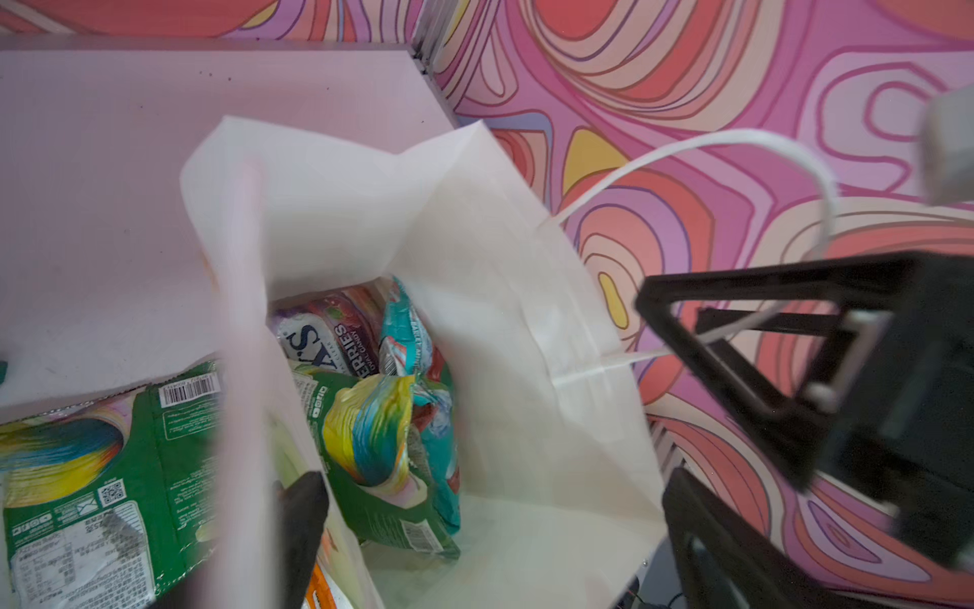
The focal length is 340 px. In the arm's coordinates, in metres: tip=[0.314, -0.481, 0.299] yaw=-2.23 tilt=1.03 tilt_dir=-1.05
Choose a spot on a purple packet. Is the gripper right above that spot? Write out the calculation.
Purple packet: pixel (326, 337)
Where the gripper would land: (371, 488)
Gap right in the image ≈ -0.030 m
Gap up in the image ≈ 0.097 m
Image right, in the arm's axes = (cos(yaw), sin(yaw)) = (cos(-2.23), sin(-2.23)) = (-0.612, -0.790)
Image up, in the arm's axes = (-sin(yaw), cos(yaw)) = (0.790, -0.612)
Move = gap right × image right + gap up × image up = -0.030 × (-0.612, -0.790) + 0.097 × (0.790, -0.612) = (0.095, -0.036) m
Target = tip + move = (0.314, -0.481) + (0.095, -0.036) = (0.409, -0.517) m
Length of the move = √(0.095² + (-0.036)²) = 0.102 m
Lined up (within 0.02 m)? 0.102 ≥ 0.02, so no
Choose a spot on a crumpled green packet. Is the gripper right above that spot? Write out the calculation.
Crumpled green packet: pixel (380, 452)
Where the gripper would land: (371, 488)
Gap right in the image ≈ -0.002 m
Gap up in the image ≈ 0.016 m
Image right, in the arm's axes = (cos(yaw), sin(yaw)) = (cos(-2.23), sin(-2.23)) = (-0.612, -0.790)
Image up, in the arm's axes = (-sin(yaw), cos(yaw)) = (0.790, -0.612)
Move = gap right × image right + gap up × image up = -0.002 × (-0.612, -0.790) + 0.016 × (0.790, -0.612) = (0.014, -0.008) m
Target = tip + move = (0.314, -0.481) + (0.014, -0.008) = (0.328, -0.489) m
Length of the move = √(0.014² + (-0.008)²) = 0.016 m
Lined up (within 0.02 m)? 0.016 < 0.02, so yes
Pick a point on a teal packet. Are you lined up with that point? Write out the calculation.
Teal packet: pixel (407, 337)
Where the gripper would land: (371, 488)
Gap right in the image ≈ 0.021 m
Gap up in the image ≈ 0.094 m
Image right, in the arm's axes = (cos(yaw), sin(yaw)) = (cos(-2.23), sin(-2.23)) = (-0.612, -0.790)
Image up, in the arm's axes = (-sin(yaw), cos(yaw)) = (0.790, -0.612)
Move = gap right × image right + gap up × image up = 0.021 × (-0.612, -0.790) + 0.094 × (0.790, -0.612) = (0.061, -0.074) m
Target = tip + move = (0.314, -0.481) + (0.061, -0.074) = (0.375, -0.555) m
Length of the move = √(0.061² + (-0.074)²) = 0.096 m
Lined up (within 0.02 m)? 0.096 ≥ 0.02, so no
